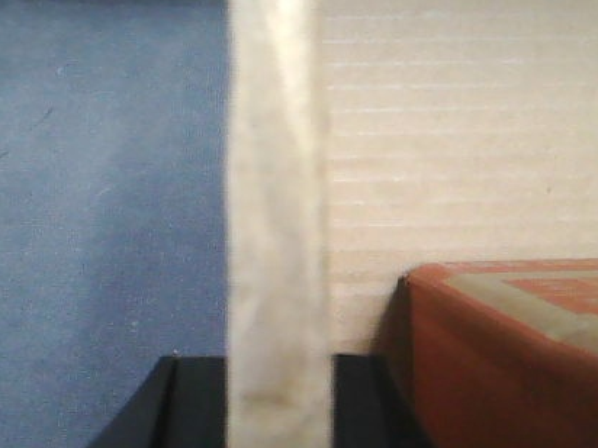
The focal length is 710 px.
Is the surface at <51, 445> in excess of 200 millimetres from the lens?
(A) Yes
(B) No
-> (A)
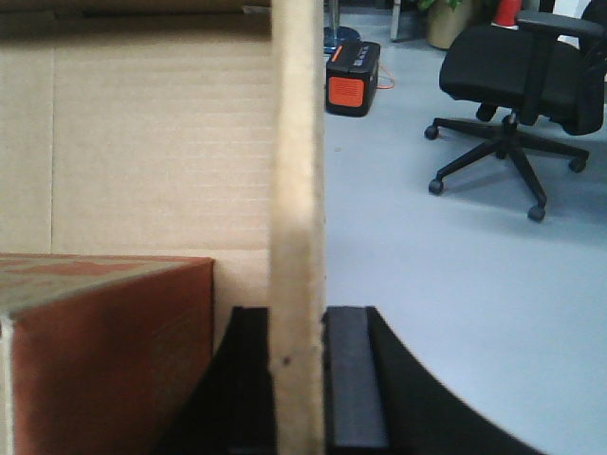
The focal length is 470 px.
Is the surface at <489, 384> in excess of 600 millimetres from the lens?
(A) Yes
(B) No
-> (A)
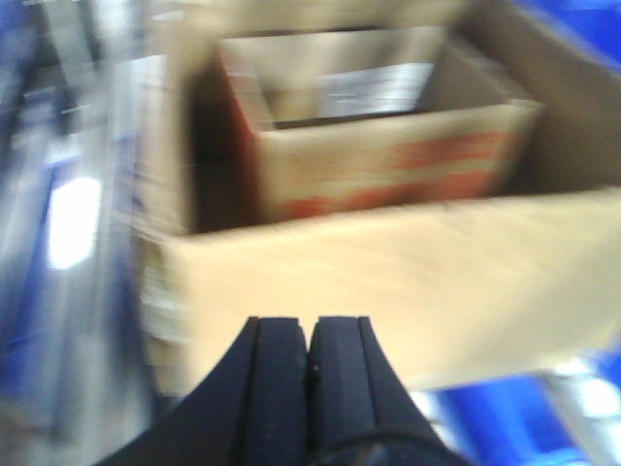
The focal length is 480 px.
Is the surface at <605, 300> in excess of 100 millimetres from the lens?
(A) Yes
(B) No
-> (A)
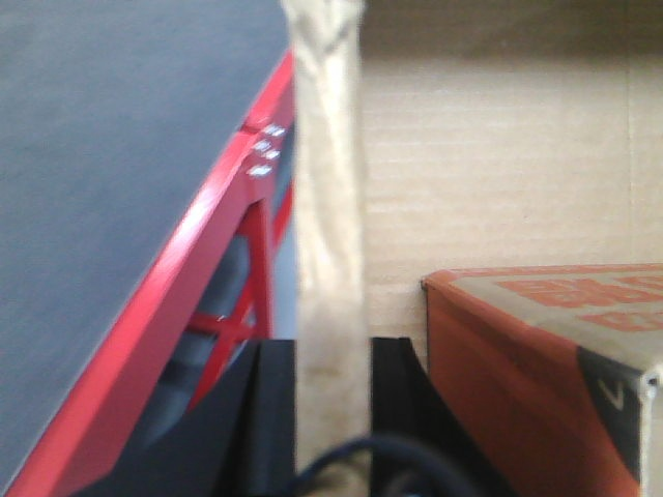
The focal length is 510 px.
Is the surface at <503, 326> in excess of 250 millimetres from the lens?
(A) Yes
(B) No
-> (B)
